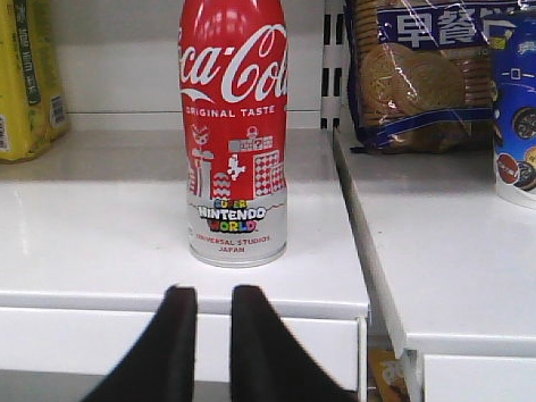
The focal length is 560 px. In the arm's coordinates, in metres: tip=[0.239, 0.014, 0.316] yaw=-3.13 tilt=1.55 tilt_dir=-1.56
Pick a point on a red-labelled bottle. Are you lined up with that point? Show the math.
Red-labelled bottle: at (232, 34)
Going straight down, the gripper lands at: (213, 324)
Offset right in the picture ≈ 0.012 m
Offset up in the picture ≈ 0.149 m
Picture right, in the arm's axes = (cos(yaw), sin(yaw)) = (cos(-3.13), sin(-3.13)) = (-1.000, -0.012)
Picture up, in the arm's axes = (-sin(yaw), cos(yaw)) = (0.012, -1.000)
Move = offset right * picture right + offset up * picture up = 0.012 * (-1.000, -0.012) + 0.149 * (0.012, -1.000) = (-0.010, -0.149) m
Goal = tip + move = (0.239, 0.014) + (-0.010, -0.149) = (0.229, -0.135) m
Length of the move = sqrt((-0.010)^2 + (-0.149)^2) = 0.149 m
Lined up (within 0.02 m)? 0.149 >= 0.02, so no
